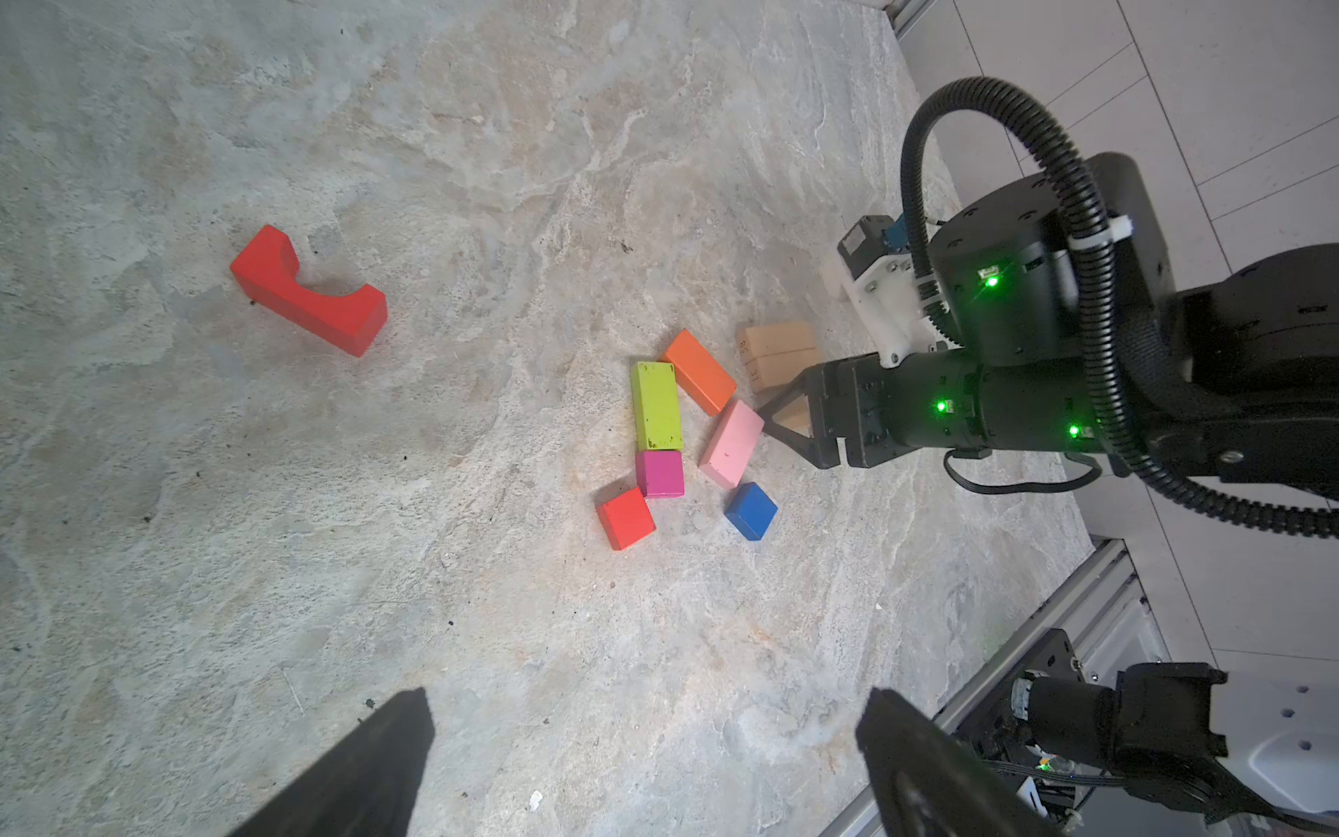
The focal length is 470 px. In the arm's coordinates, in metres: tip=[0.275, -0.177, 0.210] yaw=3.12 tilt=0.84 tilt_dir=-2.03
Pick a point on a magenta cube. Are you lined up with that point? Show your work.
Magenta cube: pixel (657, 463)
Where the gripper would land, going straight down: (488, 635)
Offset right in the picture ~ 0.100 m
Offset up in the picture ~ 0.100 m
Picture right, in the arm's axes = (cos(yaw), sin(yaw)) = (cos(3.12), sin(3.12)) = (-1.000, 0.022)
Picture up, in the arm's axes = (-sin(yaw), cos(yaw)) = (-0.022, -1.000)
Move = offset right * picture right + offset up * picture up = 0.100 * (-1.000, 0.022) + 0.100 * (-0.022, -1.000) = (-0.102, -0.098) m
Target = tip + move = (0.275, -0.177) + (-0.102, -0.098) = (0.173, -0.275) m
Length of the move = sqrt((-0.102)**2 + (-0.098)**2) = 0.141 m
Lined up (within 0.02 m)? 0.141 >= 0.02, so no
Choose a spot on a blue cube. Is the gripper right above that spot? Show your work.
Blue cube: pixel (750, 510)
Where the gripper would land, going straight down: (488, 635)
Offset right in the picture ~ 0.178 m
Offset up in the picture ~ 0.075 m
Picture right, in the arm's axes = (cos(yaw), sin(yaw)) = (cos(3.12), sin(3.12)) = (-1.000, 0.022)
Picture up, in the arm's axes = (-sin(yaw), cos(yaw)) = (-0.022, -1.000)
Move = offset right * picture right + offset up * picture up = 0.178 * (-1.000, 0.022) + 0.075 * (-0.022, -1.000) = (-0.180, -0.071) m
Target = tip + move = (0.275, -0.177) + (-0.180, -0.071) = (0.095, -0.248) m
Length of the move = sqrt((-0.180)**2 + (-0.071)**2) = 0.193 m
Lined up (within 0.02 m)? 0.193 >= 0.02, so no
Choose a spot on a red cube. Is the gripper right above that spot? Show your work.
Red cube: pixel (625, 515)
Where the gripper would land, going straight down: (488, 635)
Offset right in the picture ~ 0.077 m
Offset up in the picture ~ 0.066 m
Picture right, in the arm's axes = (cos(yaw), sin(yaw)) = (cos(3.12), sin(3.12)) = (-1.000, 0.022)
Picture up, in the arm's axes = (-sin(yaw), cos(yaw)) = (-0.022, -1.000)
Move = offset right * picture right + offset up * picture up = 0.077 * (-1.000, 0.022) + 0.066 * (-0.022, -1.000) = (-0.078, -0.064) m
Target = tip + move = (0.275, -0.177) + (-0.078, -0.064) = (0.197, -0.241) m
Length of the move = sqrt((-0.078)**2 + (-0.064)**2) = 0.101 m
Lined up (within 0.02 m)? 0.101 >= 0.02, so no
